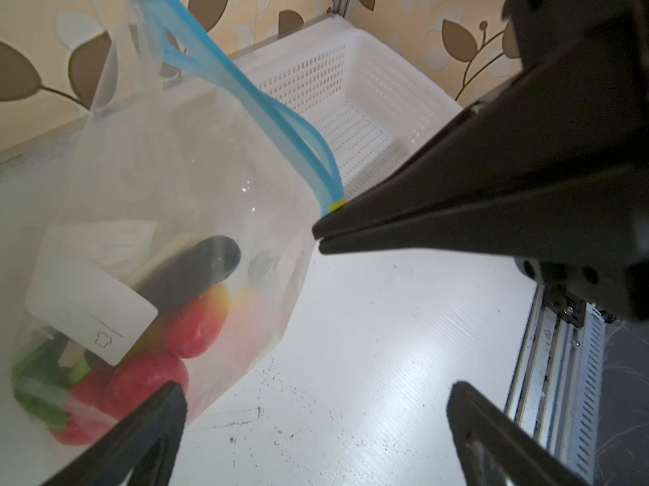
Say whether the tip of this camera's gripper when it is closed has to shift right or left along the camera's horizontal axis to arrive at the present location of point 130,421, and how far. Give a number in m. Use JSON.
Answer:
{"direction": "left", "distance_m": 0.050}

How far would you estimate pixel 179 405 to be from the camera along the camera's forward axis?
0.091 meters

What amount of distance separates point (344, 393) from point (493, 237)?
314 mm

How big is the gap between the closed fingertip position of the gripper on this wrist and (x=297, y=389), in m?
0.251

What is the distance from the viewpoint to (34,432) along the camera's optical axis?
9.62 inches

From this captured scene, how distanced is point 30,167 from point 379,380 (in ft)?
1.719

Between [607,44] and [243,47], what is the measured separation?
688 mm

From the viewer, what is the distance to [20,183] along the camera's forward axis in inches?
13.11

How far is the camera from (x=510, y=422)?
76 millimetres

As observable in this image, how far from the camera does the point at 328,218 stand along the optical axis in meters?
0.089

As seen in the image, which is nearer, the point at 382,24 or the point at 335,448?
the point at 335,448

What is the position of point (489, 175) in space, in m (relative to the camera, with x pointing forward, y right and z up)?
(0.064, 0.038, 0.015)

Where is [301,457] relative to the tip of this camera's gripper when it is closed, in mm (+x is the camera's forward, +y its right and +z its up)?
(197, -22, -165)

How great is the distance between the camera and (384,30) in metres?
0.747

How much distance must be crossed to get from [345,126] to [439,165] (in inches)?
19.86

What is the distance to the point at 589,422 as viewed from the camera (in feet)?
1.296

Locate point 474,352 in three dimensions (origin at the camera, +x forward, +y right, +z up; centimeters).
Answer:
(39.9, 21.7, -14.8)

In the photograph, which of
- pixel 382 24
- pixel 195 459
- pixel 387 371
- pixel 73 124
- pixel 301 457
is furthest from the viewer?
pixel 382 24

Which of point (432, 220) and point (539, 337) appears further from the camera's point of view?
point (539, 337)

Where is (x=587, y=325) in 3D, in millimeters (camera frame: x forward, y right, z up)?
(470, 445, -129)

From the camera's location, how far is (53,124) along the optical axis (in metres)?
0.388

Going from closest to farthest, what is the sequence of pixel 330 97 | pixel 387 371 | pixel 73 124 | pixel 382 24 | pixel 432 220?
pixel 432 220 → pixel 387 371 → pixel 73 124 → pixel 330 97 → pixel 382 24

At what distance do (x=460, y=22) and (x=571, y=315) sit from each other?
63.3cm

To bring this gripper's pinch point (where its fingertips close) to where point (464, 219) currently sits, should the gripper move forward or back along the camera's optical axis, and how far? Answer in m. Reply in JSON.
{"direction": "back", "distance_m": 0.025}

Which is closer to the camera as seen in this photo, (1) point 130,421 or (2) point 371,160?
(1) point 130,421

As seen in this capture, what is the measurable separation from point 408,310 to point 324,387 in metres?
0.161

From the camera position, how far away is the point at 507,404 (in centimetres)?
37.9
